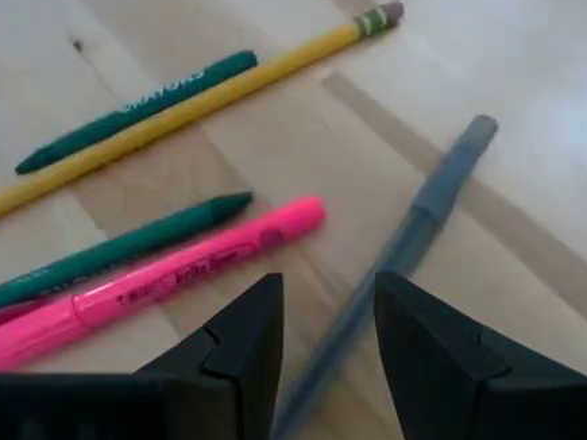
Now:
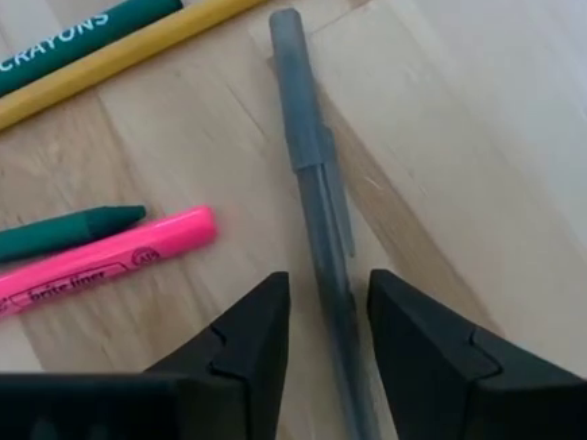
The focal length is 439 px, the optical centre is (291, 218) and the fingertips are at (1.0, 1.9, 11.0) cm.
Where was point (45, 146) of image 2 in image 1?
[157, 166]
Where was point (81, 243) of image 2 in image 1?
[209, 230]
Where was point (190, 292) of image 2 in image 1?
[311, 268]
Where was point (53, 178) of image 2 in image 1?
[168, 189]
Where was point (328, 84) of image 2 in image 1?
[393, 109]
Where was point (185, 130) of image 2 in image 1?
[275, 145]
